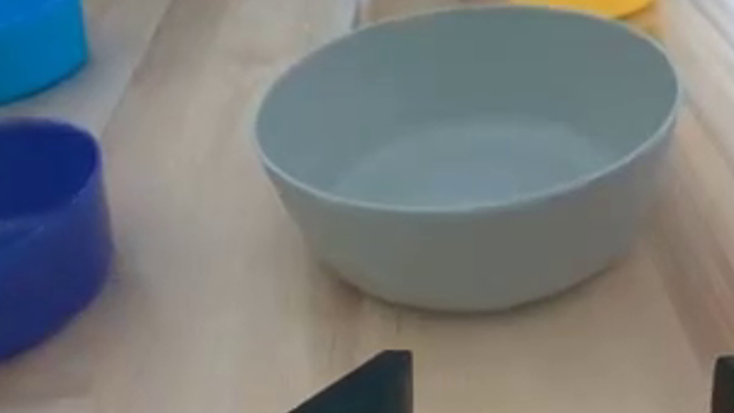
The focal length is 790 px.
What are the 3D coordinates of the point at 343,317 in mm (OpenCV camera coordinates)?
(-8, 41, 297)

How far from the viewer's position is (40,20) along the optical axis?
0.498 m

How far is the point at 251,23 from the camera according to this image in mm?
555

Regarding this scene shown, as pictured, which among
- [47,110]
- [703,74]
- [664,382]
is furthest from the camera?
[47,110]

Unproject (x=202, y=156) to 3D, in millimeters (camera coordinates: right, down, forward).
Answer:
(-80, -24, 415)

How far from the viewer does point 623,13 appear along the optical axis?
466 mm

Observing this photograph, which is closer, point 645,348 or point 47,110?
point 645,348

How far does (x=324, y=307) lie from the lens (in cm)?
30.4

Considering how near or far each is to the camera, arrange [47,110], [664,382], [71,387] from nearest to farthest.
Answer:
[664,382]
[71,387]
[47,110]

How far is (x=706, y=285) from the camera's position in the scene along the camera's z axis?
0.269m

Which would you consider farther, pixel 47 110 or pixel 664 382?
pixel 47 110

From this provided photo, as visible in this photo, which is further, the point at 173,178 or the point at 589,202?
the point at 173,178

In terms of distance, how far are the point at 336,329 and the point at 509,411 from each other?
0.251 ft

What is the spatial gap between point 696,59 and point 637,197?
7.60 inches

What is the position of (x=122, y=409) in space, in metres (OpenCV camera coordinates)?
(-0.082, 0.070, 0.285)

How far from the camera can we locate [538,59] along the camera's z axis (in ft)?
1.164

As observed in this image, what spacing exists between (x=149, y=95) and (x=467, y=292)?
0.284m

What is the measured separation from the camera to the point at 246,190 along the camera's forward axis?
38.3 centimetres

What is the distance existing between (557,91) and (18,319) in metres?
0.237

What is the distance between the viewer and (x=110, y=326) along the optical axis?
32.3 centimetres

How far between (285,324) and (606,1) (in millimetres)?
285

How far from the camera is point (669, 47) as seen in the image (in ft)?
1.403

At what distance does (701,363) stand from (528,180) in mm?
123
